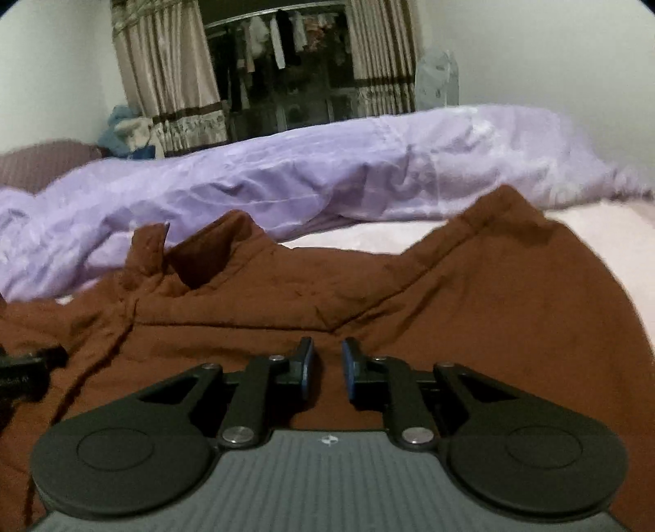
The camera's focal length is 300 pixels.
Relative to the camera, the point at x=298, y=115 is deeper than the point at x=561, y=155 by two hundred forty-six centimetres.
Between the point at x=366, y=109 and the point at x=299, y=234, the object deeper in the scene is the point at x=366, y=109.
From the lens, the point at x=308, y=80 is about two hundred sixty-six centimetres away.
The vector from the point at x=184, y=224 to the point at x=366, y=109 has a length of two hundred twenty-seven centimetres.
